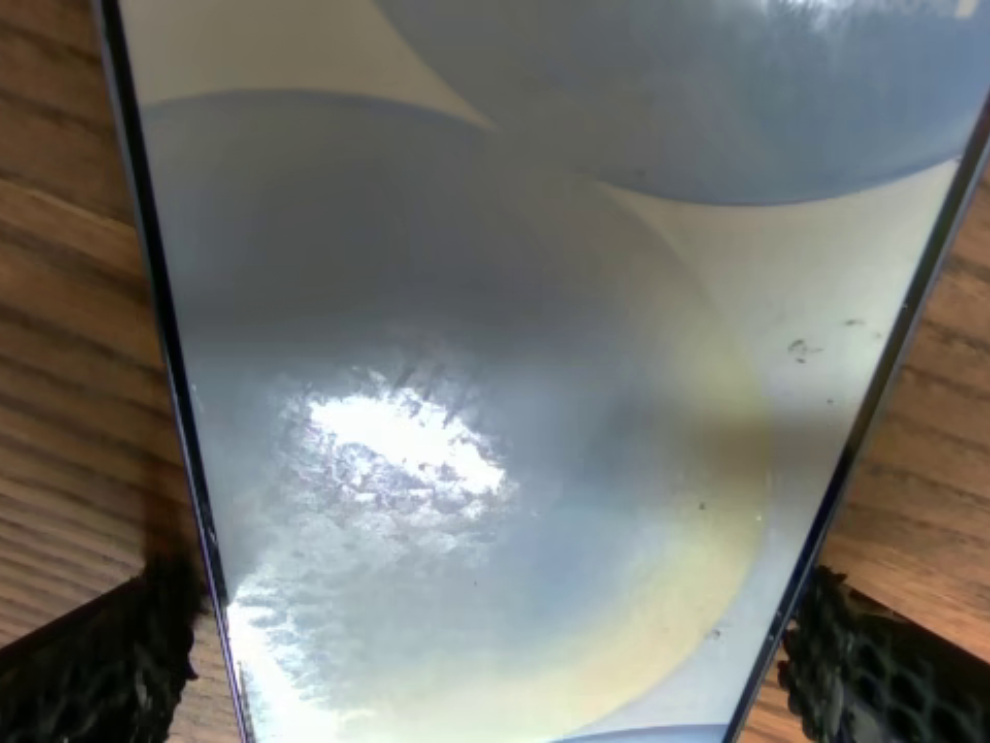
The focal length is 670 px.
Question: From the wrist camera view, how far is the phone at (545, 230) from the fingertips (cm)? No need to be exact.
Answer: About 6 cm straight-line.

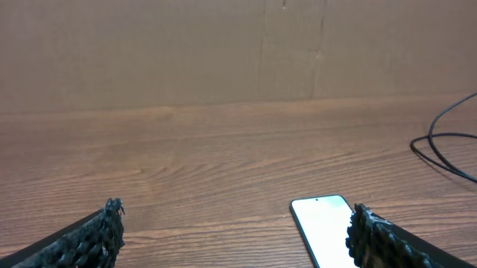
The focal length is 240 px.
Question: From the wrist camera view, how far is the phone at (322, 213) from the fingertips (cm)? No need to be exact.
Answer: About 25 cm straight-line.

